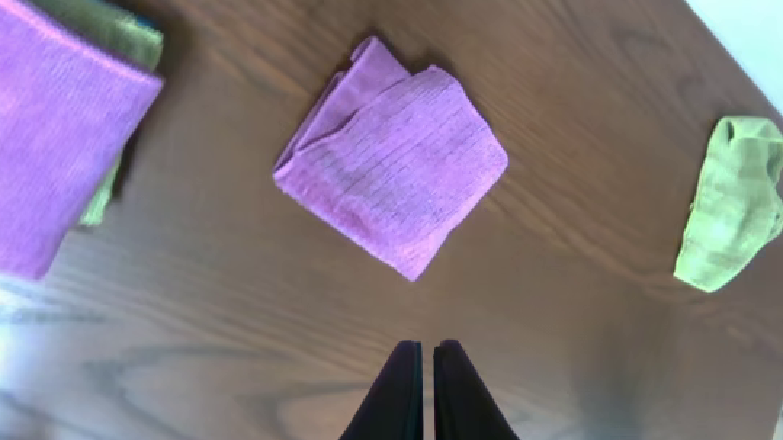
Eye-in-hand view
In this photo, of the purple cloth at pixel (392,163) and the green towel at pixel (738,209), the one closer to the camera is the purple cloth.
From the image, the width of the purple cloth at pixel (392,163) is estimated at 14.5 centimeters.
